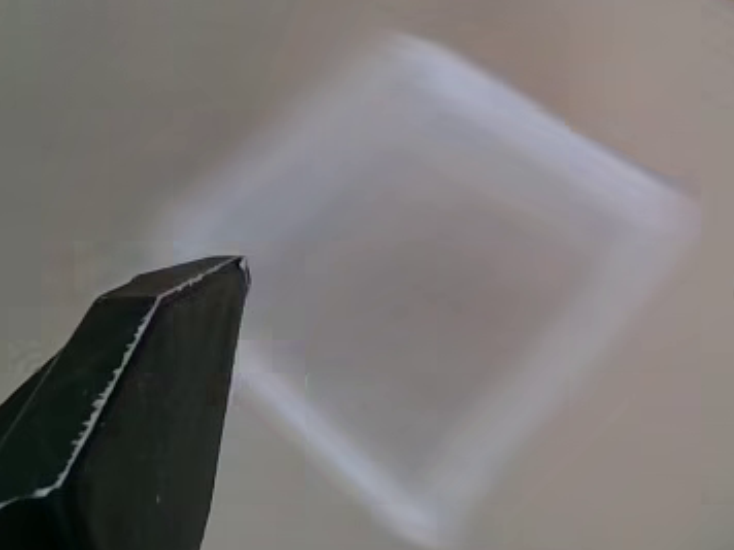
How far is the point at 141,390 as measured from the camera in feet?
0.237

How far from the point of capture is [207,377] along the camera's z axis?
0.302 ft

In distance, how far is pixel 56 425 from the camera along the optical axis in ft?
0.215

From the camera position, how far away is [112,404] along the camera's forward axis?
0.067m

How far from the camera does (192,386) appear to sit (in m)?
0.086

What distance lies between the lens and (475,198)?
0.259 metres

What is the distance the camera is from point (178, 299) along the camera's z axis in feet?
0.270
